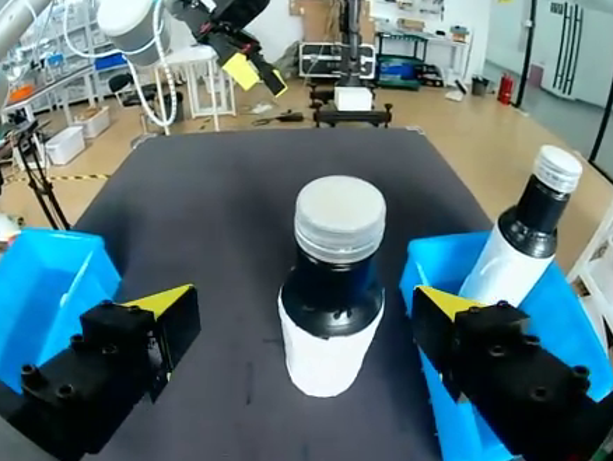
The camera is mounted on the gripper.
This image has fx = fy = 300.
Prompt: Reading the image from its right edge, does the cap located at <339, 213> come later than the bottle located at <519, 251>? Answer in JSON.
Response: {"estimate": "yes"}

Prompt: If a tool must reach the bottle located at <519, 251> from the side facing the cap located at <339, 213>, is that right or left, from the camera's view? Answer in JSON.
Response: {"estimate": "left"}

Prompt: Suppose a radar at the camera lens pinged once. Would the echo off the bottle located at <519, 251> arrive after the echo off the cap located at <339, 213>? Answer in JSON.
Response: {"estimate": "yes"}

Prompt: Using a heat-style depth colormap where near is light and far is dark, would the cap located at <339, 213> or the bottle located at <519, 251> be the lighter patch? Answer the cap located at <339, 213> or the bottle located at <519, 251>. Answer in JSON.
Response: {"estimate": "the cap"}

